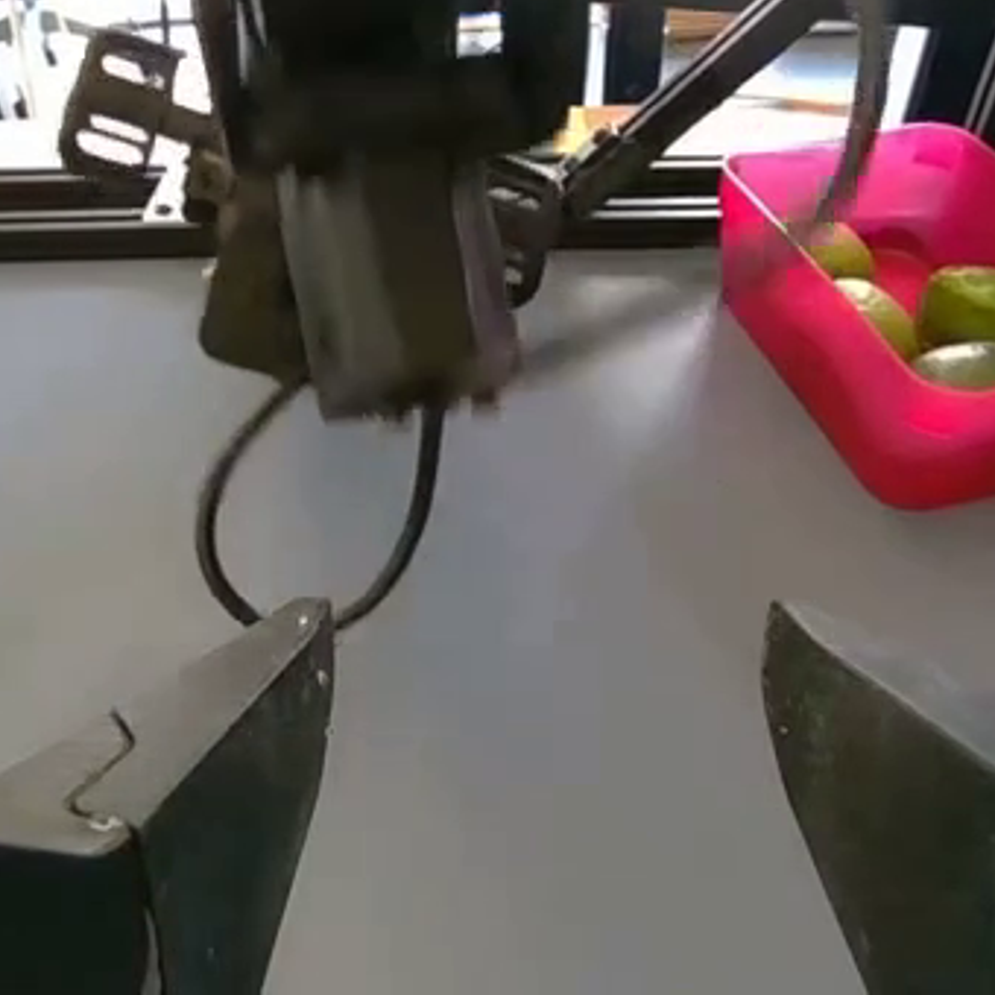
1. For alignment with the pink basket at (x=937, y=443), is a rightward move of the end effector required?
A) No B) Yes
B
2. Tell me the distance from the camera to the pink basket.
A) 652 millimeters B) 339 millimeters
B
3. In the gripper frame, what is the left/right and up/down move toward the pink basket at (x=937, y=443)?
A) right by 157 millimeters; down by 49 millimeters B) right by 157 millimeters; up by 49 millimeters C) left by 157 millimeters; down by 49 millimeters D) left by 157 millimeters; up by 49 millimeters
A
